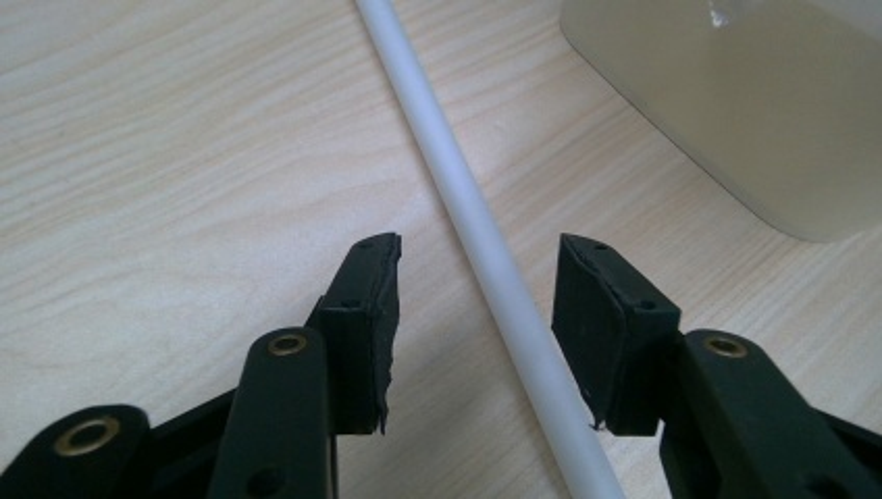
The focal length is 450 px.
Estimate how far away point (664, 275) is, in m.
0.143
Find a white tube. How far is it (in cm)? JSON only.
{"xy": [543, 371], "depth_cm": 12.3}
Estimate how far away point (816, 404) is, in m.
0.129
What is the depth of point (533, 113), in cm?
16.8
